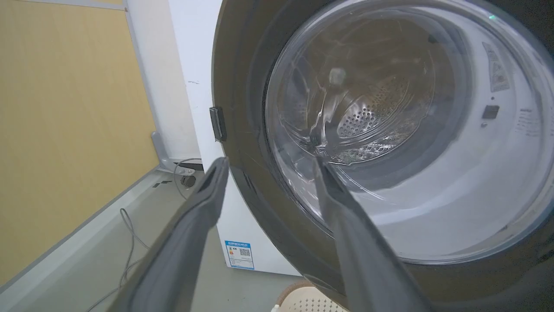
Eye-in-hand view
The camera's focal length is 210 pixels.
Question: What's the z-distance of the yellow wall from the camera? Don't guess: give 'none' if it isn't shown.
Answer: Close to 64 cm.

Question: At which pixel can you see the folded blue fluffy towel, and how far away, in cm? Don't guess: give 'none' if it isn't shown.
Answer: none

